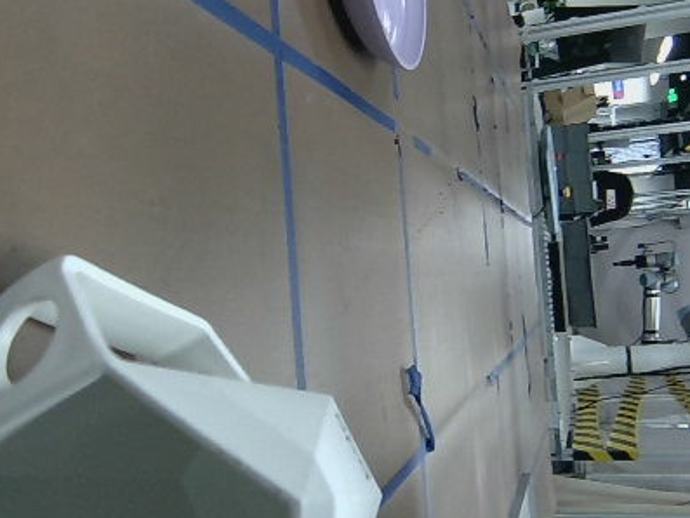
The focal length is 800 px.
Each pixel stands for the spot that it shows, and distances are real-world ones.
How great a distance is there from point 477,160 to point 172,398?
3.017 feet

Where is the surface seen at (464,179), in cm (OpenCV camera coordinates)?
(13.6, -9.0, 91.2)

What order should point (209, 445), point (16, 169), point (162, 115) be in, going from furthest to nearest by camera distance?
point (162, 115), point (16, 169), point (209, 445)

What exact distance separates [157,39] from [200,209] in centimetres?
5.9

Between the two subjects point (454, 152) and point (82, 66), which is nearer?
point (82, 66)

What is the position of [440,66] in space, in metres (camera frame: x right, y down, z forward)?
(0.096, -0.194, 0.810)

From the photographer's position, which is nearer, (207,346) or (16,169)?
(16,169)

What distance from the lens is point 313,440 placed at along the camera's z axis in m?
0.173

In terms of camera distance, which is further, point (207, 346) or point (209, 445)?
point (207, 346)

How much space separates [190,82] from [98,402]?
15.9 cm

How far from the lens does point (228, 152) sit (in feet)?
1.000

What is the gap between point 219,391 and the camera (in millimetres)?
172

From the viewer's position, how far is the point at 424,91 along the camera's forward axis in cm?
71.4

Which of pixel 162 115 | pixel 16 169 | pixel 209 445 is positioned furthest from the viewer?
pixel 162 115

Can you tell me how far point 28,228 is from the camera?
0.191m

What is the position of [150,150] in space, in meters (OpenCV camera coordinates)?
(-0.061, -0.034, 0.249)

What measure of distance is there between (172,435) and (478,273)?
2.772ft

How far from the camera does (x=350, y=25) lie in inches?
19.16

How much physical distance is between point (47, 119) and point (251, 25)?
6.03 inches

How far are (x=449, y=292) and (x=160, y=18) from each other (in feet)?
1.726

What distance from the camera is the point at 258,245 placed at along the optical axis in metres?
0.324

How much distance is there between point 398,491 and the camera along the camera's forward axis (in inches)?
20.18

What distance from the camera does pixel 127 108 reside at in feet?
0.781
